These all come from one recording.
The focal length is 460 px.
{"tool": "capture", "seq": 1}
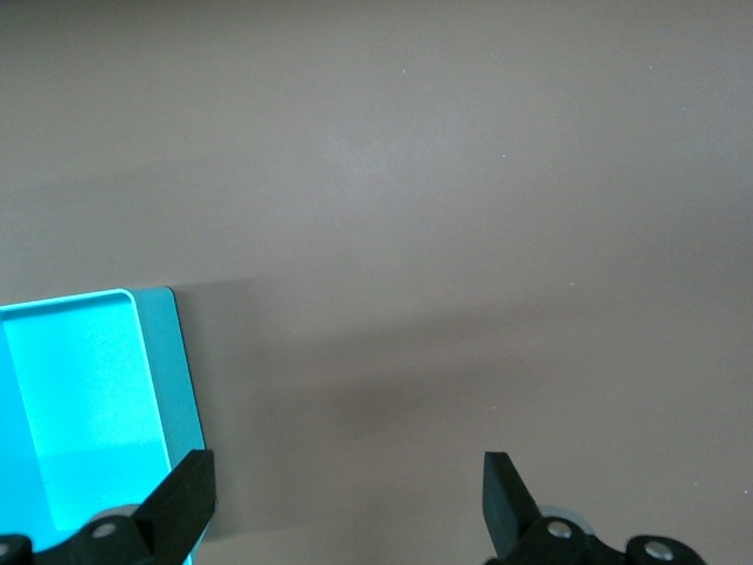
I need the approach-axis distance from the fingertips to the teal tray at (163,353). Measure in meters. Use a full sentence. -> The approach-axis offset between the TCP and the teal tray at (163,353) is 0.351 metres.
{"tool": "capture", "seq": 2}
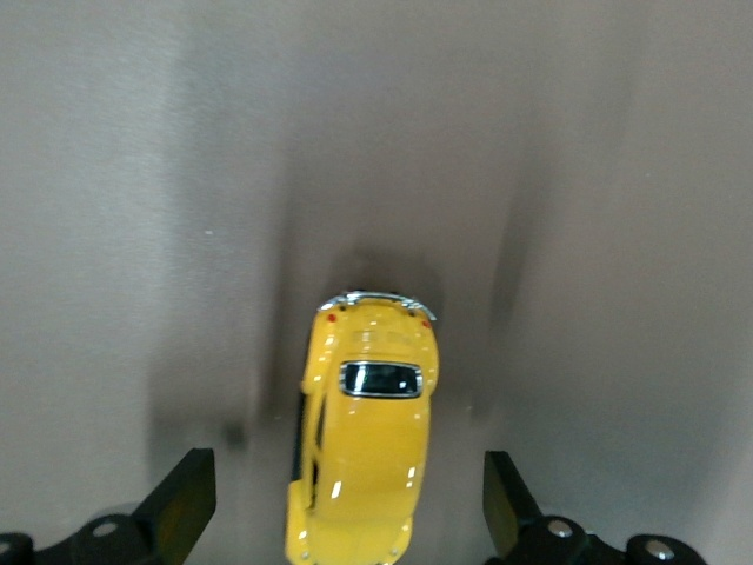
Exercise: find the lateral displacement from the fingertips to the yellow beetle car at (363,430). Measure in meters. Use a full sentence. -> The side offset from the fingertips to the yellow beetle car at (363,430) works out to 0.005 metres to the right.
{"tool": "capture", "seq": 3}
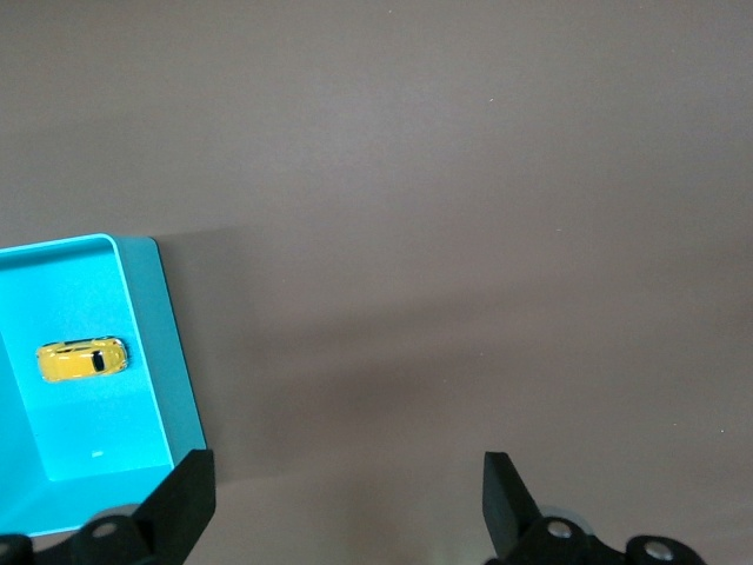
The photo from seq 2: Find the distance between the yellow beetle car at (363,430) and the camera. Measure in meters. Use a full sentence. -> The camera sees the yellow beetle car at (363,430) at a depth of 0.136 metres.
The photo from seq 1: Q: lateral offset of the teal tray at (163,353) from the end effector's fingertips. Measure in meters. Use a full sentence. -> Seen from the wrist camera, the teal tray at (163,353) is offset from the fingertips by 0.237 metres to the left.
